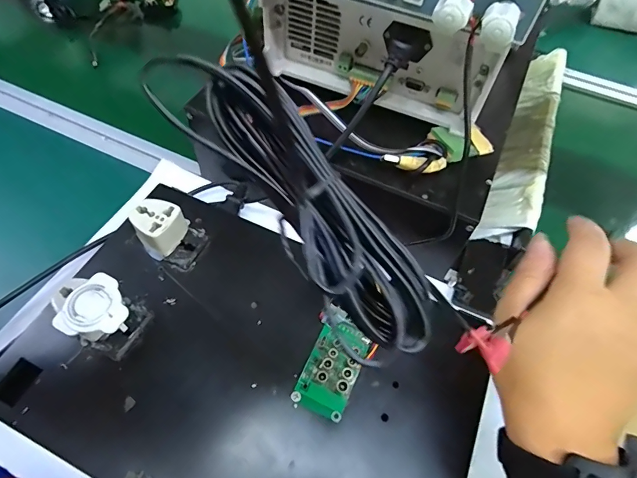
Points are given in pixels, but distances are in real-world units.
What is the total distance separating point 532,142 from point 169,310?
445mm

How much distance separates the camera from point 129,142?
0.535 m

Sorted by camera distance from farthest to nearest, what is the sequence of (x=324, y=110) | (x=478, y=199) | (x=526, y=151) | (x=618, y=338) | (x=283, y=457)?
(x=526, y=151)
(x=324, y=110)
(x=478, y=199)
(x=283, y=457)
(x=618, y=338)

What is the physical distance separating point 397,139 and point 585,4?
23.33 inches

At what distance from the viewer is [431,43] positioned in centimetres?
33.7

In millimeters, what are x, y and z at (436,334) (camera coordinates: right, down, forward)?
(92, 74, 314)

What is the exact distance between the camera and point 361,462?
280 mm

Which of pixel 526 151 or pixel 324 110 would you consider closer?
pixel 324 110

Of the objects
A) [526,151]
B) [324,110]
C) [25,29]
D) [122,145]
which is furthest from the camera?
[25,29]

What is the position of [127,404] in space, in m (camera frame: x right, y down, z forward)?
(-0.139, 0.121, 0.293)

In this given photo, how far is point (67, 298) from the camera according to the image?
0.293 meters

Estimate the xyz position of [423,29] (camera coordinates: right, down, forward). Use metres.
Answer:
(0.086, -0.170, 0.326)

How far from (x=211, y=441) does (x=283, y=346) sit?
83 mm

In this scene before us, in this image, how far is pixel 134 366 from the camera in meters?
0.310

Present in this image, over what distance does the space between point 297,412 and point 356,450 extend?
0.049m

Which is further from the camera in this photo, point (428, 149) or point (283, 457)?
point (428, 149)

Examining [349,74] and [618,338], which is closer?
[618,338]

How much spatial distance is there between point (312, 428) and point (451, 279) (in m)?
0.216

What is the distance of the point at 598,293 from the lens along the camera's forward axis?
20.8 centimetres

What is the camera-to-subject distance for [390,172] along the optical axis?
360mm

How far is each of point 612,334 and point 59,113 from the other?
0.624 m

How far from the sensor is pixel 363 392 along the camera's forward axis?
0.306m

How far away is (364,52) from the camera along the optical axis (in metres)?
0.361
